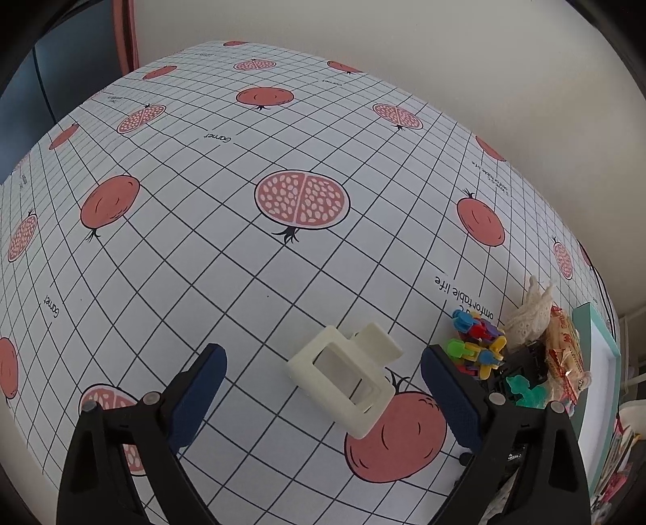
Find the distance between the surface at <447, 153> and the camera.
25.4 cm.
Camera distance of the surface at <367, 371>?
11.5 cm.
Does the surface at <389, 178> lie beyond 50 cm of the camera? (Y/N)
N.
